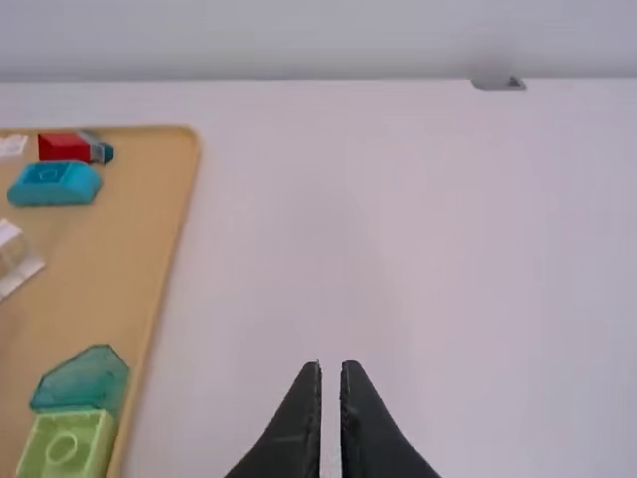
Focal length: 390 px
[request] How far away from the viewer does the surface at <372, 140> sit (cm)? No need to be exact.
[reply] roughly 40 cm
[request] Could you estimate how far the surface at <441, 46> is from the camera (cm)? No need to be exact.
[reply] roughly 50 cm
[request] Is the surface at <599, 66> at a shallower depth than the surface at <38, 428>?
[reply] no
